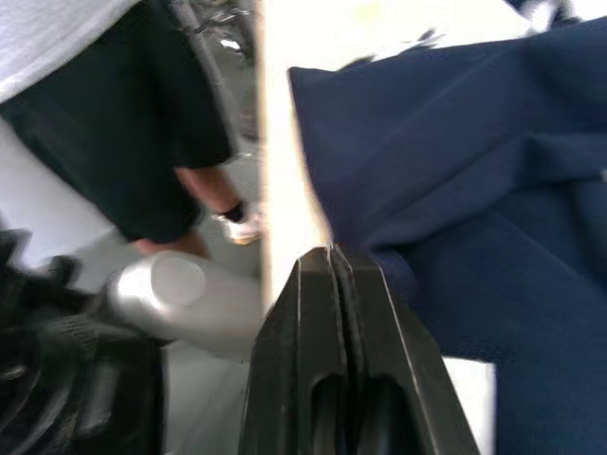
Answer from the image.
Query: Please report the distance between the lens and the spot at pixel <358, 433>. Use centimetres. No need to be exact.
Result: I'd estimate 6 centimetres.
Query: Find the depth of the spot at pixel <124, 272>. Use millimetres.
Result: The spot at pixel <124, 272> sits about 391 millimetres away.
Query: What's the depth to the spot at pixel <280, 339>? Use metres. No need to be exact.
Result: 0.06 metres, roughly.
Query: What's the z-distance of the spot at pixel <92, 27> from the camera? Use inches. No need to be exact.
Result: It's 19 inches away.
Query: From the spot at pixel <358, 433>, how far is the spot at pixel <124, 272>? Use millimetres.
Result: The distance is about 382 millimetres.
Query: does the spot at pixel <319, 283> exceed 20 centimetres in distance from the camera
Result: No
